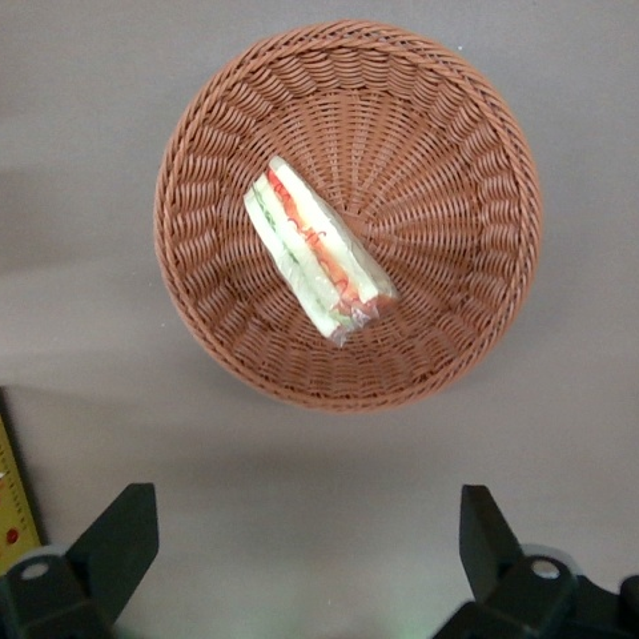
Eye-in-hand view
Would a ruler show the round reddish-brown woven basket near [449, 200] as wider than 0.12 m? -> yes
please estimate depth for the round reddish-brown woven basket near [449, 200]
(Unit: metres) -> approx. 0.42 m
